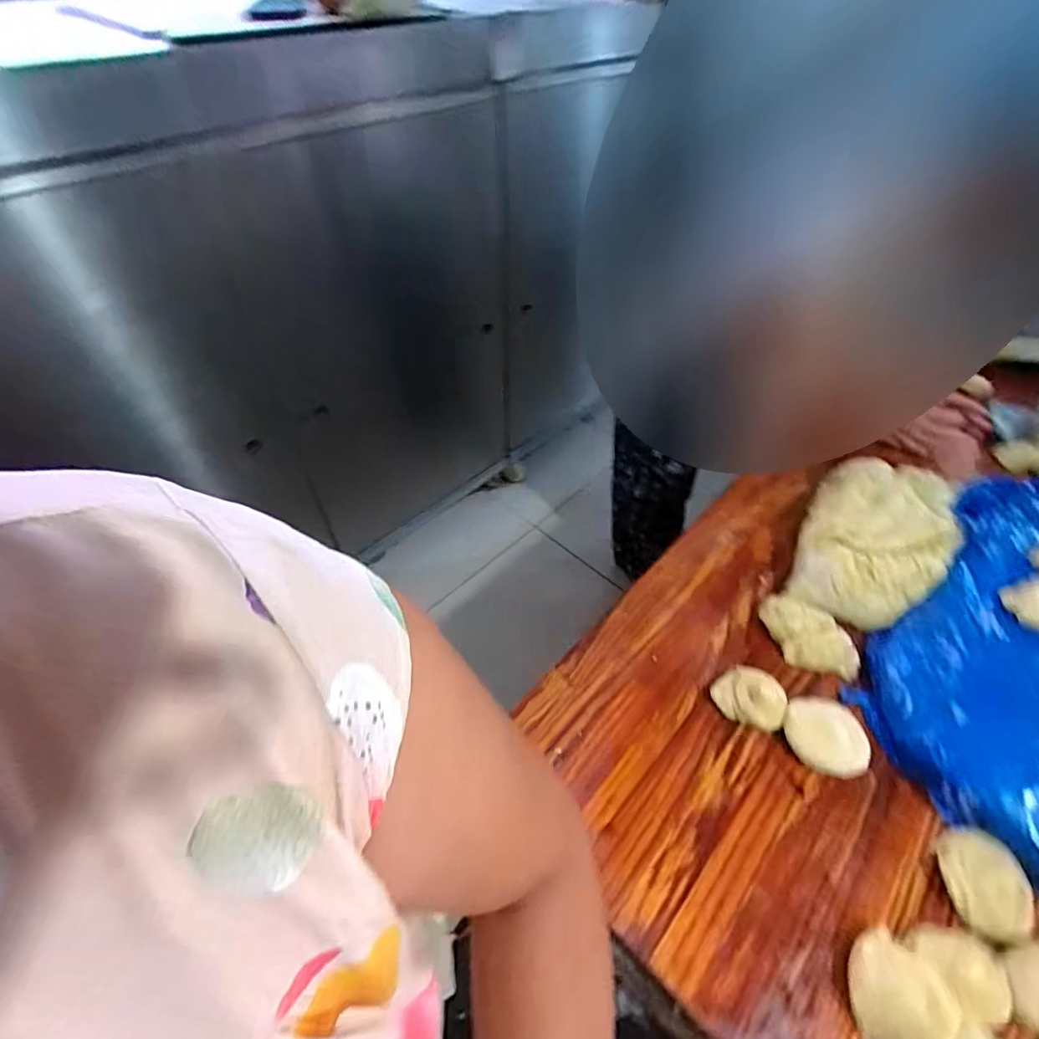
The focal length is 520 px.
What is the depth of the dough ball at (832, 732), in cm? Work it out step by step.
Edges: (785, 737), (868, 737)
Actual size ≈ 9.4 cm
Size in the image = 868 - 785 = 83 px
Depth = focal length * actual size / size in the image = 520 * 9.4 / 83 = 58.9 cm
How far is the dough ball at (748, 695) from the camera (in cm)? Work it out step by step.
Edges: (710, 684), (787, 710)
Actual size ≈ 9.8 cm
Size in the image = sqrt((787 - 710)^2 + (710 - 684)^2) = 81 px
Depth = focal length * actual size / size in the image = 520 * 9.8 / 81 = 62.9 cm
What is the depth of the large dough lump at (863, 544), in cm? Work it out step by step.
Edges: (913, 466), (844, 623)
Actual size ≈ 25.2 cm
Size in the image = sqrt((913 - 844)^2 + (623 - 466)^2) = 171 px
Depth = focal length * actual size / size in the image = 520 * 25.2 / 171 = 76.6 cm
